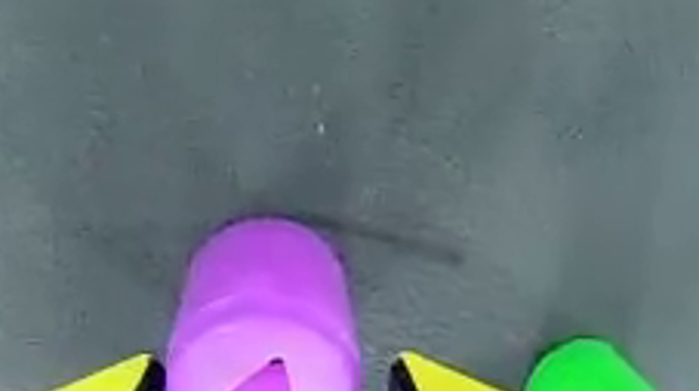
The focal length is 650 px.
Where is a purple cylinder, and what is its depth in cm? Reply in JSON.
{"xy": [263, 364], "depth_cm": 9.2}
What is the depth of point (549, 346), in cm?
14.5
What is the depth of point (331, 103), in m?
0.140
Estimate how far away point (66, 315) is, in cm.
14.4
